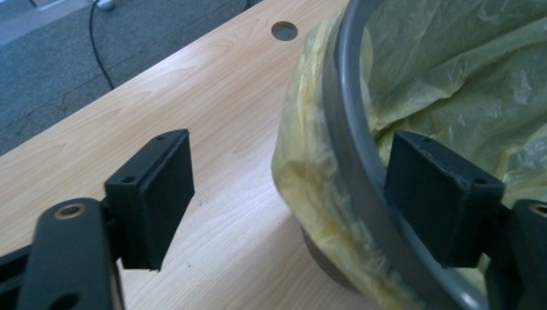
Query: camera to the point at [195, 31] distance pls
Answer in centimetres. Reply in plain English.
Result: It's about 134.7 centimeters away.
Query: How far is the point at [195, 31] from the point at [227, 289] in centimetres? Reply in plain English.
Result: Looks like 128.4 centimeters.
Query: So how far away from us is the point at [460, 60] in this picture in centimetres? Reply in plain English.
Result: Its depth is about 25.1 centimeters.
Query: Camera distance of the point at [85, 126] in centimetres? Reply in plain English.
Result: Its depth is about 42.6 centimeters.
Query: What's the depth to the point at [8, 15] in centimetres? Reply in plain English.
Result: Roughly 126.9 centimeters from the viewpoint.
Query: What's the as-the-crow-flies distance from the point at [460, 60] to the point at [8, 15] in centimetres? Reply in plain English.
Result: It's about 176.0 centimeters.
